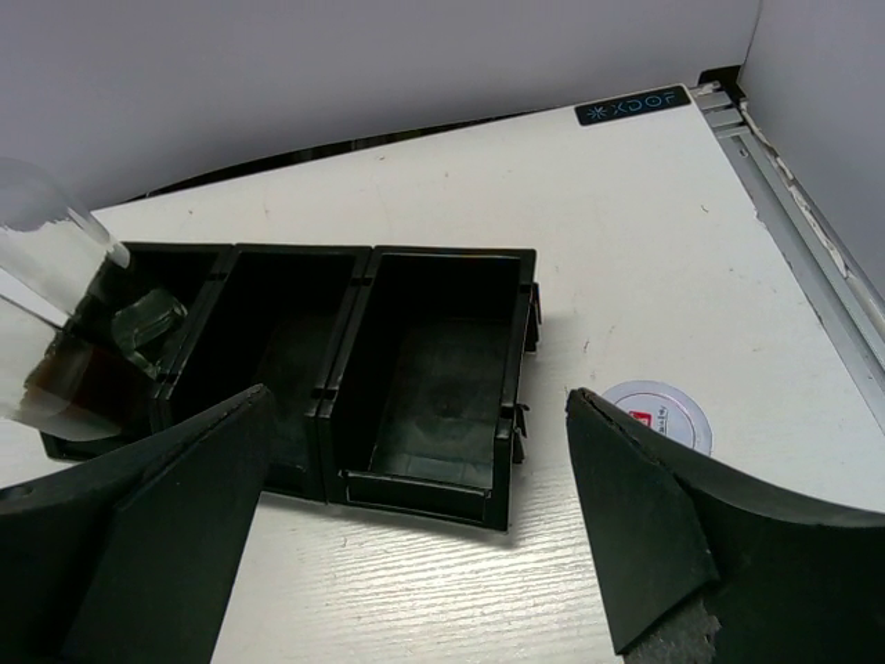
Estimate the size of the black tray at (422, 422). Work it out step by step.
Actual span ≈ 17.9 cm
Edge pixels: (410, 512), (445, 250)
Span in the image = √((445 − 410)² + (512 − 250)²) = 264 px
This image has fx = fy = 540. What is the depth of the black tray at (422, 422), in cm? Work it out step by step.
Distance from the camera = focal length × actual span / span in the image = 540 × 17.9 / 264 = 36.6 cm
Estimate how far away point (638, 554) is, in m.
0.10
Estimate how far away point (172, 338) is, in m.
0.44
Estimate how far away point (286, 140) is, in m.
0.63
